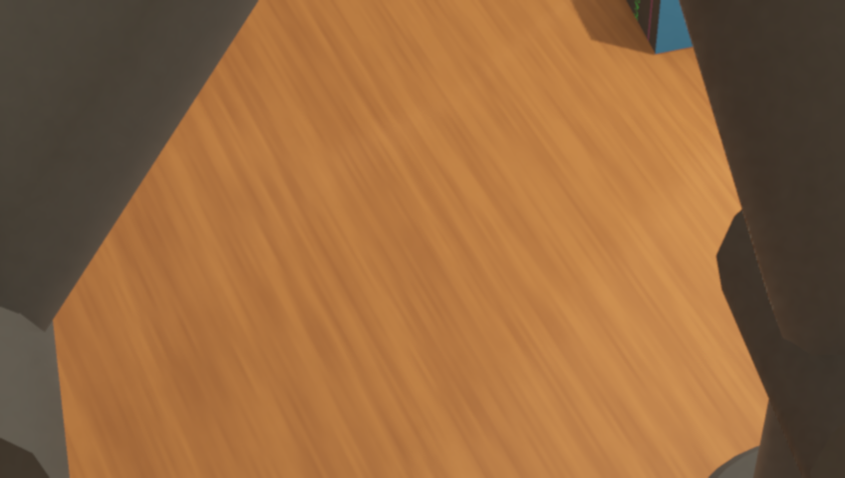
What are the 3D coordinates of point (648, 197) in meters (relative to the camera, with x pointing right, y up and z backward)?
(0.094, 0.017, -0.784)

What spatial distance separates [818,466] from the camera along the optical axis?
0.510 metres

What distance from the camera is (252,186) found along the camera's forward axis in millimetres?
792

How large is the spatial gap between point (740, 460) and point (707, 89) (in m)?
0.236

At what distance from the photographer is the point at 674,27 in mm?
835

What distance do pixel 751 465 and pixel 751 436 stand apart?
0.053 m

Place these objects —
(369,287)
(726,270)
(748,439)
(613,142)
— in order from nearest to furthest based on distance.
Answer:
(726,270) → (748,439) → (369,287) → (613,142)

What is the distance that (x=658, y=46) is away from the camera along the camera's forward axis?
2.759 feet

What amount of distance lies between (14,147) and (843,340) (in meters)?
0.279

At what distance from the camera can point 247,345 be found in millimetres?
734

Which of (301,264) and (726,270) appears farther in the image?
(301,264)

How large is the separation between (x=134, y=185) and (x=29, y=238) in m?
0.022

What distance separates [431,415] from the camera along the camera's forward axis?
0.709 m

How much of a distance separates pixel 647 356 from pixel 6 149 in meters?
0.471

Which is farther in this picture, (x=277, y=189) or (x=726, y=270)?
(x=277, y=189)

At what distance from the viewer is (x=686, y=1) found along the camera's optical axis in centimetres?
42.2

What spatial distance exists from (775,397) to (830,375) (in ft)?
0.096

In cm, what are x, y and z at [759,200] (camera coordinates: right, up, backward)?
(8.4, 1.0, -46.7)

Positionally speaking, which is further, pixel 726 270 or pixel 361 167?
pixel 361 167

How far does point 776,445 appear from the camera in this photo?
0.567m

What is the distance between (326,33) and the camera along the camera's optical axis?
85.8 centimetres

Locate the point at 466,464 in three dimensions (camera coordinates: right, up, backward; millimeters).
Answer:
(16, -83, -693)

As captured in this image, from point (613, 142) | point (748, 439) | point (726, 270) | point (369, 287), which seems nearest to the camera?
point (726, 270)
